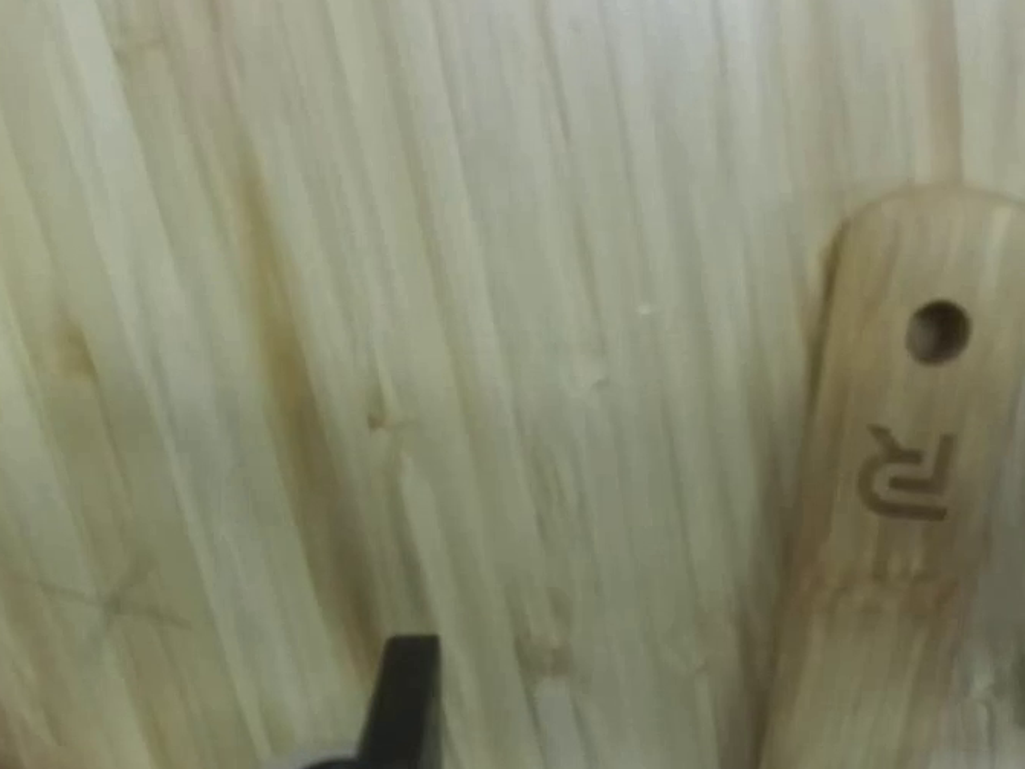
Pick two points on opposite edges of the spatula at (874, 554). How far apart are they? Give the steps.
True size ≈ 2.4 cm
Opposite edges: (793, 541), (979, 572)
Size in pixels = √((979 − 793)² + (572 − 541)²) = 189 px
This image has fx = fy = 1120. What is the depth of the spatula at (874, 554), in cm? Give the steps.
Depth = focal length × true size ÷ size in pixels = 1120 × 2.4 ÷ 189 = 14.2 cm
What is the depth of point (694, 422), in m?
0.15
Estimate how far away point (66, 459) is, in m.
0.16
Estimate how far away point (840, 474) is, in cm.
14.3
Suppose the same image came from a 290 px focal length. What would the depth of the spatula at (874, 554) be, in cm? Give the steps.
Depth = focal length × true size ÷ size in pixels = 290 × 2.4 ÷ 189 = 3.7 cm
